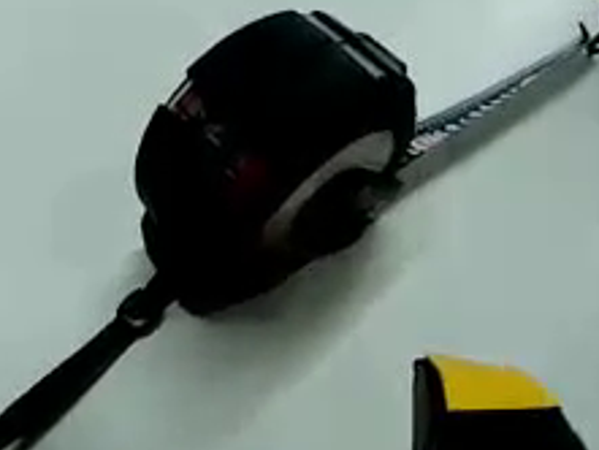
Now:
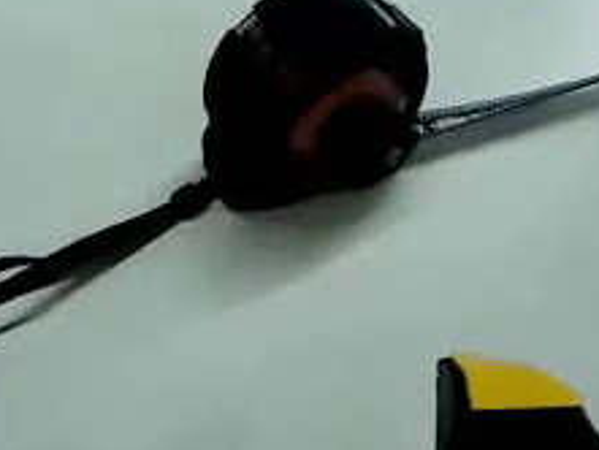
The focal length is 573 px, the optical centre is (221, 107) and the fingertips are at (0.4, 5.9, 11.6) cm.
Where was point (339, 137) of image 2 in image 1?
[315, 214]
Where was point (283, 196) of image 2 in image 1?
[255, 288]
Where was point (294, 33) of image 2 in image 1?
[249, 108]
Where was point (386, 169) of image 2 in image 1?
[368, 222]
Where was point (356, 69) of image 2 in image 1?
[338, 145]
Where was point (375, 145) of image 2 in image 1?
[356, 207]
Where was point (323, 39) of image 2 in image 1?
[291, 112]
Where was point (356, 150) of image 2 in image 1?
[335, 219]
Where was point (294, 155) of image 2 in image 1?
[267, 250]
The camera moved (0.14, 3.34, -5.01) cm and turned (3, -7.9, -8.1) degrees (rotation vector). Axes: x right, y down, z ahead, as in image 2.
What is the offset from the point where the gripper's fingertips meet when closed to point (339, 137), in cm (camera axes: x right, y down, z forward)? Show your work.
Match in image 1: (315, 214)
Lens distortion: small
With the camera's turn undone = (315, 214) rotated by (-3, 7.9, 8.1) degrees = (381, 268)
Parallax in y = 268 − 137 = 131 px
Pixels from centre = 268 − 107 = 161 px
Depth = (focal length × move down − pixels from centre × move ahead) / parallax = (573 × 3.34 − 161 × (-5.01)) / 131 = (1913.82 − (-806.61)) / 131 = 2720.43 / 131 = 20.8 cm
Right of the camera = (x − centre x) × depth / focal length = (339 − 221) × 20.8 / 573 = 4.3 cm
Down from the camera = (y − centre y) × depth / focal length = (137 − 107) × 20.8 / 573 = 1.1 cm
From the fingertips = (right, down, depth) − fingertips = (4.3, 1.1, 20.8) − (0.4, 5.9, 11.6) = (3.9, -4.8, 9.2) cm
Would the fingertips close on that exact spot? no
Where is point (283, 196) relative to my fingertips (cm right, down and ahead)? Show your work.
Match in image 1: (255, 288)
Lens distortion: small
With the camera's turn undone = (255, 288) rotated by (-3, 7.9, 8.1) degrees = (307, 333)
Parallax in y = 333 − 196 = 137 px
Pixels from centre = 333 − 107 = 226 px
Depth = (focal length × move down − pixels from centre × move ahead) / parallax = (573 × 3.34 − 226 × (-5.01)) / 137 = (1913.82 − (-1132.26)) / 137 = 3046.08 / 137 = 22.2 cm
Right of the camera = (x − centre x) × depth / focal length = (283 − 221) × 22.2 / 573 = 2.4 cm
Down from the camera = (y − centre y) × depth / focal length = (196 − 107) × 22.2 / 573 = 3.4 cm
From the fingertips = (right, down, depth) − fingertips = (2.4, 3.4, 22.2) − (0.4, 5.9, 11.6) = (2.0, -2.5, 10.6) cm
Would the fingertips close on that exact spot? no
